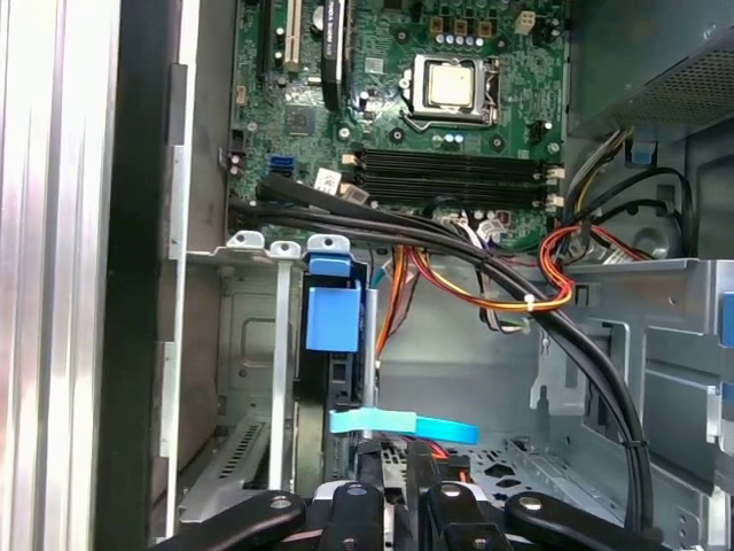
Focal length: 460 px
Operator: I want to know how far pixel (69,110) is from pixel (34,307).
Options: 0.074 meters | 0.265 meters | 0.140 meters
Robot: 0.074 meters
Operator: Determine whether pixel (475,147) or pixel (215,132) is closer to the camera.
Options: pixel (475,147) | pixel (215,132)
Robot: pixel (215,132)
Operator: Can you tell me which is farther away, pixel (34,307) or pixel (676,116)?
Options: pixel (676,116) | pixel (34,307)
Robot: pixel (676,116)
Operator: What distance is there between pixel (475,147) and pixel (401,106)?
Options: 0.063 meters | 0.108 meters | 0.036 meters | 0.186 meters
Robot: 0.063 meters
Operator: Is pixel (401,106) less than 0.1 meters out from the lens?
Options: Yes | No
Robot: No
